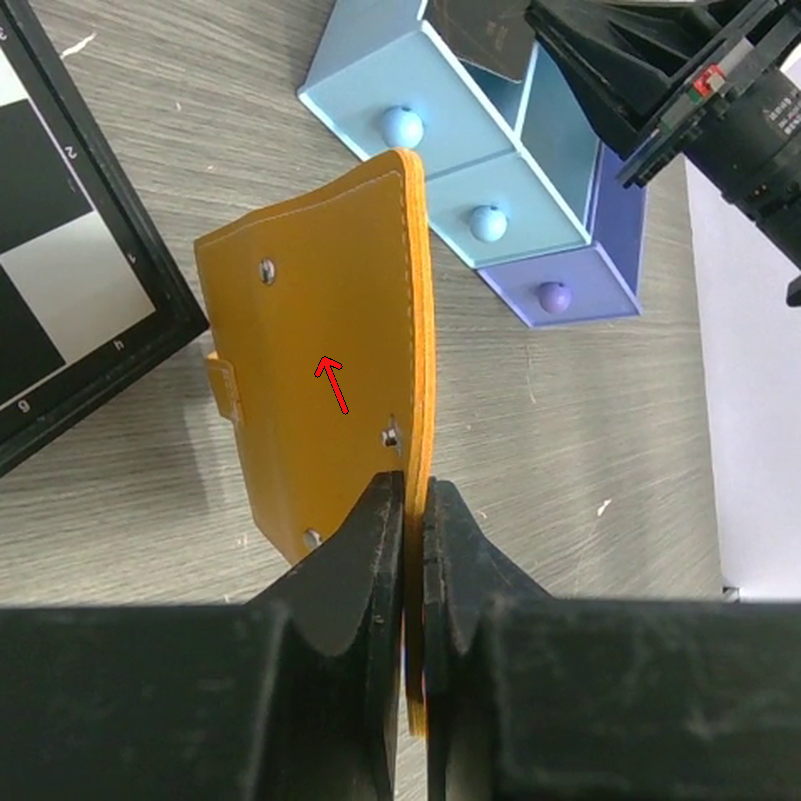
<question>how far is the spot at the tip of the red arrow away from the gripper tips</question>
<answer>0.032 m</answer>
